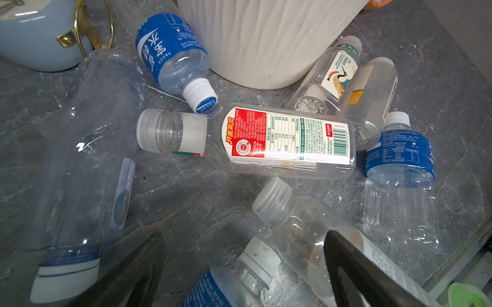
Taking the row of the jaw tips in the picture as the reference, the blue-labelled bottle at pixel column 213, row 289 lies below it.
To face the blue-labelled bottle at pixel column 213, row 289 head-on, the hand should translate 22 mm to the left and 51 mm down.
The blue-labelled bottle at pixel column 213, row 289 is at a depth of 121 mm.
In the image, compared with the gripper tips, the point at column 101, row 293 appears lower.
